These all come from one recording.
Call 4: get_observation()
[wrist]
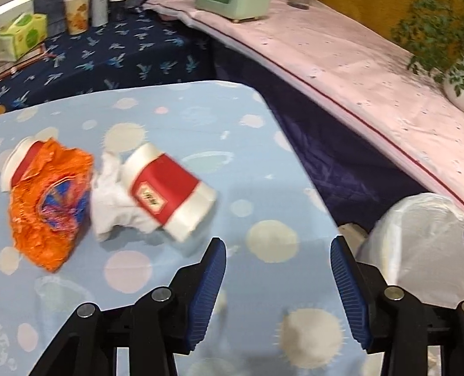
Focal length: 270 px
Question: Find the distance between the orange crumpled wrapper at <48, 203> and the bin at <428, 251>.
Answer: 54.3 centimeters

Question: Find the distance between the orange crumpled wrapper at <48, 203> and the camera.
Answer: 23.6 centimeters

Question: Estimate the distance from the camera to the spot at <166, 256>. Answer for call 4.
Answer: 25.3 centimeters

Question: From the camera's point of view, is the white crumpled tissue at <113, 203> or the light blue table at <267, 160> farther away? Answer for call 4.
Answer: The light blue table

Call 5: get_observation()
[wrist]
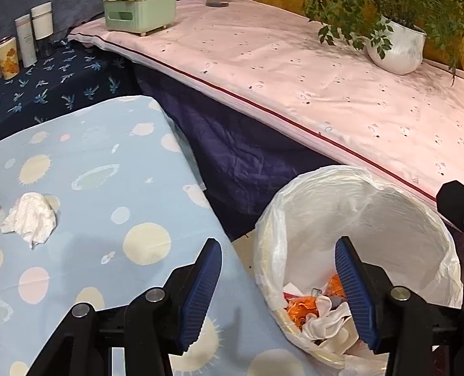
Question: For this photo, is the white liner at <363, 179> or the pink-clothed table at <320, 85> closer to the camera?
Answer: The white liner

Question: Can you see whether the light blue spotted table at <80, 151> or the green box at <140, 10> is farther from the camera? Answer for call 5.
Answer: The green box

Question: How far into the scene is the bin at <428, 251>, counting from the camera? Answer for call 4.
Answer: 35.6 centimeters

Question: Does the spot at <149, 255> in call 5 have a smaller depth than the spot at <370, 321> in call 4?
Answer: No

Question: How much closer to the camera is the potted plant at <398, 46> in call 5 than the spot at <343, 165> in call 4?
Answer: 18.6 centimeters

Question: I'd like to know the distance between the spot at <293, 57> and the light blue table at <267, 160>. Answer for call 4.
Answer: 26.5 centimeters

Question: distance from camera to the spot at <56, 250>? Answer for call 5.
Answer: 25.7 centimeters

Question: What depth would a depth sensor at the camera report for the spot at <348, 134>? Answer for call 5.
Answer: 35.2 centimeters

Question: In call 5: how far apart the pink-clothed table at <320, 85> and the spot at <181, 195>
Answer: 33.4 centimeters

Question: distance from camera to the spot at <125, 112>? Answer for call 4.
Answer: 38.4 centimeters

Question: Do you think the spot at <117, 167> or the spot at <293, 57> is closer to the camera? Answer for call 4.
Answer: The spot at <117, 167>

